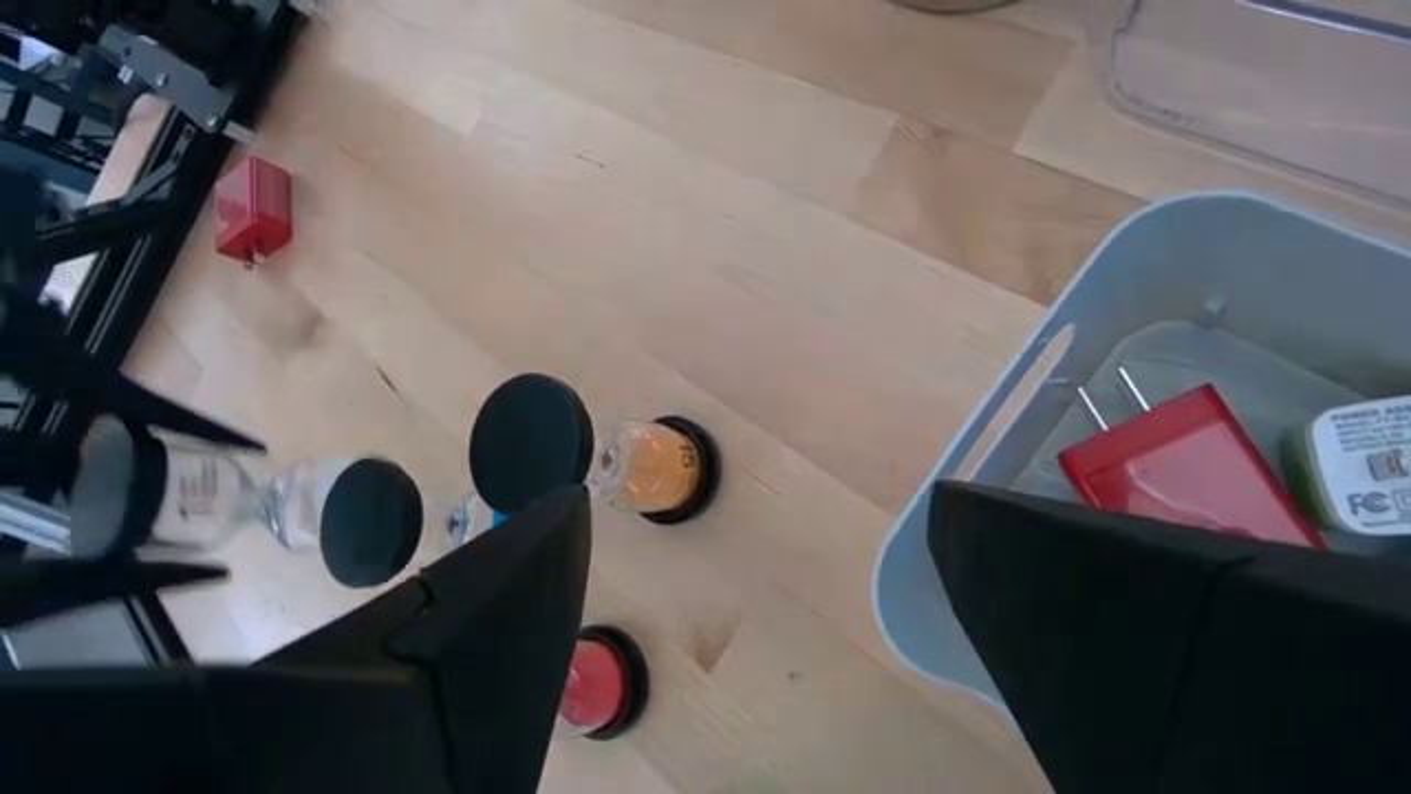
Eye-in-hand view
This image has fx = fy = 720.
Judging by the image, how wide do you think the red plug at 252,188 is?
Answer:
51 millimetres.
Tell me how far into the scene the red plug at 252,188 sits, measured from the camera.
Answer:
476 millimetres.
